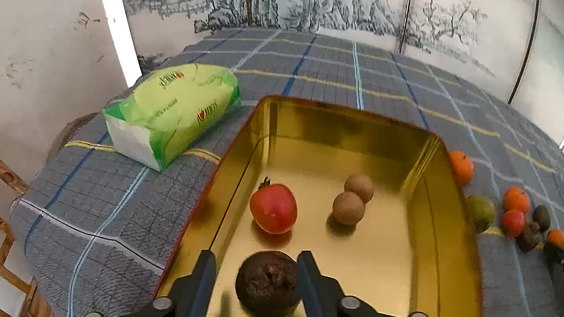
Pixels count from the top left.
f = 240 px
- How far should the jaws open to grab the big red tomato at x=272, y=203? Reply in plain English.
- I'd say 1.3 inches.
